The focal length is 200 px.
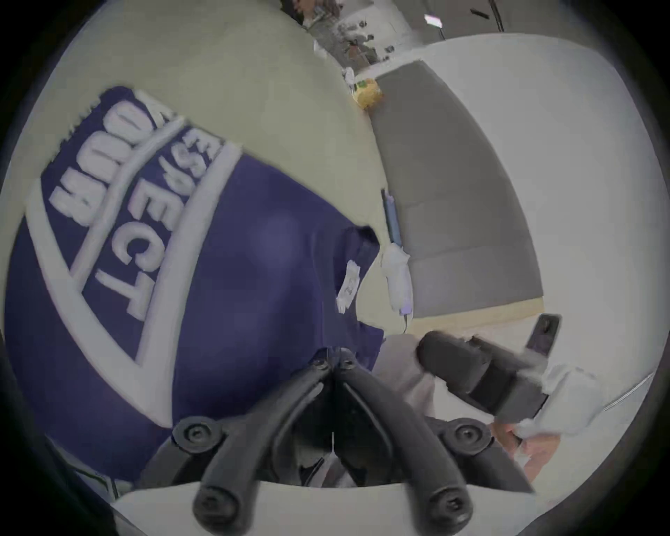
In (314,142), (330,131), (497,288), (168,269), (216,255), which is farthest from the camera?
(497,288)

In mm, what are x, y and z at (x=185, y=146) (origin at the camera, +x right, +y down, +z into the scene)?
(-123, -101, 111)

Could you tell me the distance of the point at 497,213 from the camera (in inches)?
15.55

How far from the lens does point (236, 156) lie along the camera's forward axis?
0.152 meters

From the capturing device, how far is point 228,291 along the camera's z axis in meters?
0.121

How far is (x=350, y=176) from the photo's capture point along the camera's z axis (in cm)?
36.2

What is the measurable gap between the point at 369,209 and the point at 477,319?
39.1 cm

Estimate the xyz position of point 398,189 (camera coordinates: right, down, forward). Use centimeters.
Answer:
(19.8, -25.0, 57.4)

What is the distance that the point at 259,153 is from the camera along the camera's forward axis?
0.603 feet

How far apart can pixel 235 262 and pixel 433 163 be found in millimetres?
614

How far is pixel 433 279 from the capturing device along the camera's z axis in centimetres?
49.0

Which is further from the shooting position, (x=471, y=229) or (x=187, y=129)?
(x=471, y=229)

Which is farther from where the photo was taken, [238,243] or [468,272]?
[468,272]

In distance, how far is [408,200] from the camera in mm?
548

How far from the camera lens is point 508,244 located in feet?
1.232

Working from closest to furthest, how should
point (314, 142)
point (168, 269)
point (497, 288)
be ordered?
point (168, 269) < point (314, 142) < point (497, 288)

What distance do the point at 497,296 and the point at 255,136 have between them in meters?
0.579

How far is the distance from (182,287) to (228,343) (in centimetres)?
4.8

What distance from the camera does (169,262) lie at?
0.322 feet

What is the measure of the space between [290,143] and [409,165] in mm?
470

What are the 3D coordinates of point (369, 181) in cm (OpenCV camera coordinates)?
(8.3, -21.3, 45.1)

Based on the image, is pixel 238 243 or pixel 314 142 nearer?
pixel 238 243

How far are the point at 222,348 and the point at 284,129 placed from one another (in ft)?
0.873
